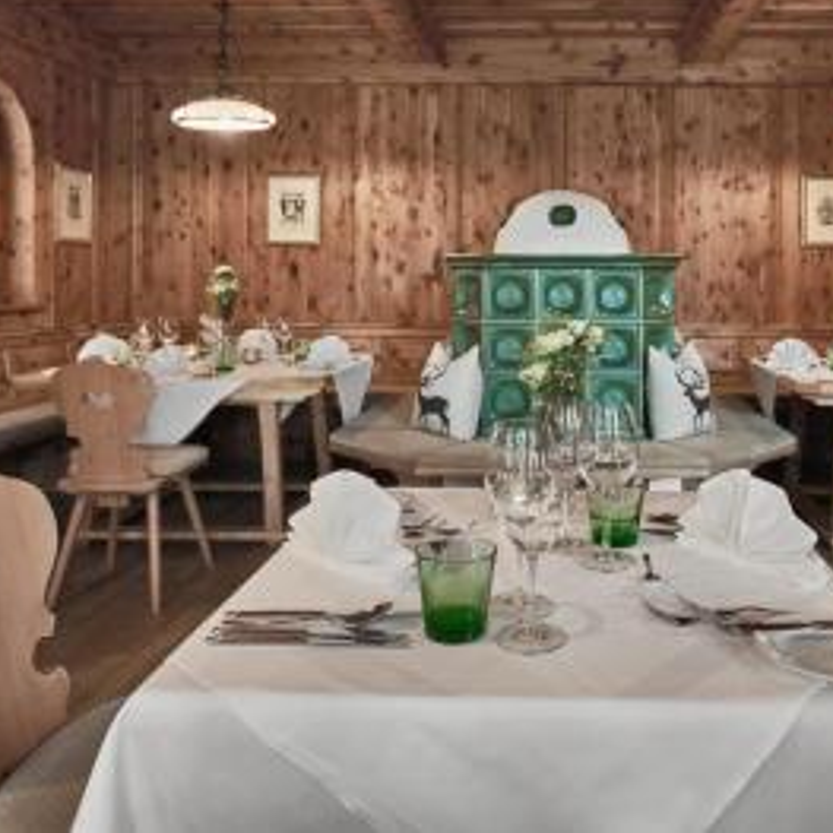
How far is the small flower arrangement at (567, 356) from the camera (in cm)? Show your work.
Endpoints: (525, 352), (600, 352)
Real size: about 16.8 cm
Size in the image = 600 - 525 = 75 px
Focal length: about 1010 px
Depth = focal length * real size / size in the image = 1010 * 16.8 / 75 = 226.2 cm
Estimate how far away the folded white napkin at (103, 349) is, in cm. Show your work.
Endpoints: (76, 351), (132, 354)
Real size: about 26.5 cm
Size in the image = sqrt((132 - 76)^2 + (354 - 351)^2) = 56 px
Depth = focal length * real size / size in the image = 1010 * 26.5 / 56 = 477.9 cm
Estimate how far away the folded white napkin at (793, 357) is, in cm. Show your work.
Endpoints: (764, 359), (822, 359)
Real size: about 30.6 cm
Size in the image = 822 - 764 = 58 px
Depth = focal length * real size / size in the image = 1010 * 30.6 / 58 = 532.9 cm
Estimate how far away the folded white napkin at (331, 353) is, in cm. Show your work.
Endpoints: (305, 355), (353, 355)
Real size: about 24.7 cm
Size in the image = 353 - 305 = 48 px
Depth = focal length * real size / size in the image = 1010 * 24.7 / 48 = 519.7 cm
